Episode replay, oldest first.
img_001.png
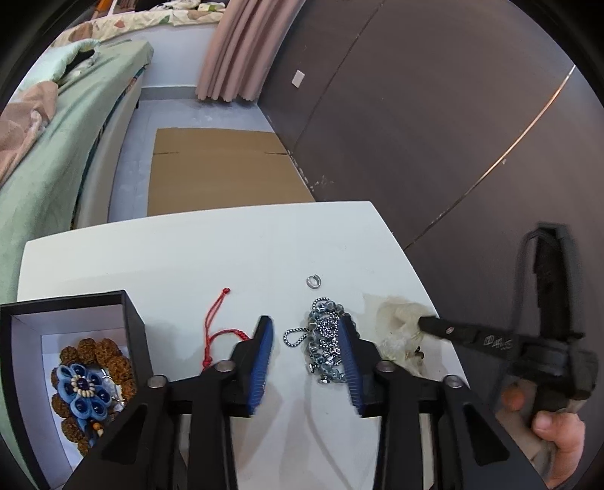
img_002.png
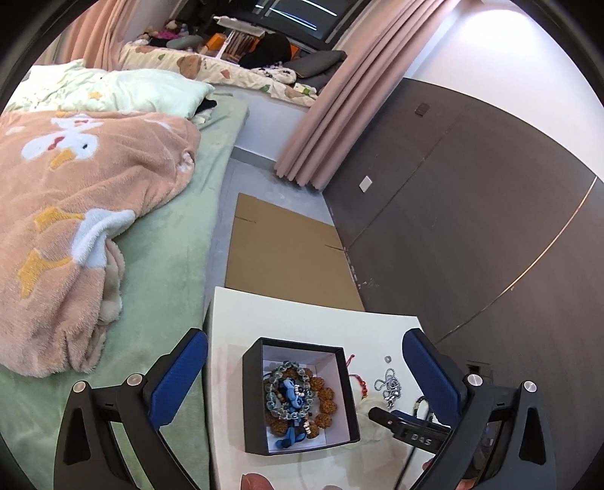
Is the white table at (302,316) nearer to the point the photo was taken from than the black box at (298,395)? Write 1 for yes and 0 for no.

0

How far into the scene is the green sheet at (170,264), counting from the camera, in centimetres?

28.0 cm

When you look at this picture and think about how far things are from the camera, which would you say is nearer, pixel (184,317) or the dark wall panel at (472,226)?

pixel (184,317)

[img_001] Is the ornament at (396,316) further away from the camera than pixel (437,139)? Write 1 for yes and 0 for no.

0

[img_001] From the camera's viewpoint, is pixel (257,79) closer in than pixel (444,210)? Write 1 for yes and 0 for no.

0

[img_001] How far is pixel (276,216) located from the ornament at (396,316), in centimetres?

16.8 cm

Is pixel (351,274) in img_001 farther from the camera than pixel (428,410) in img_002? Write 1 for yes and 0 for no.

0

